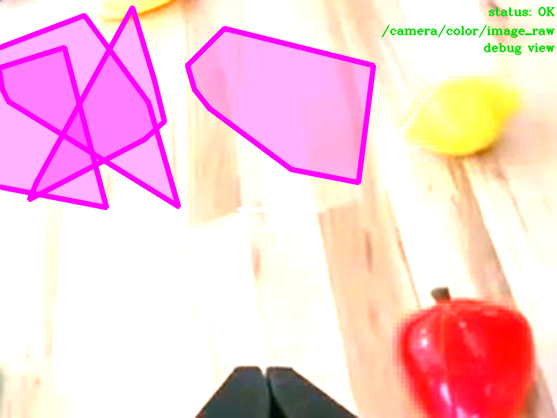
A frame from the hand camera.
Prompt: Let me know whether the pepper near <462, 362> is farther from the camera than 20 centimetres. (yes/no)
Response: Yes.

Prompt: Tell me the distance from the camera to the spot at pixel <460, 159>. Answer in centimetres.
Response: 41.8 centimetres.

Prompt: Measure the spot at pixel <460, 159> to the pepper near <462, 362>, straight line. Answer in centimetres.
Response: 15.4 centimetres.

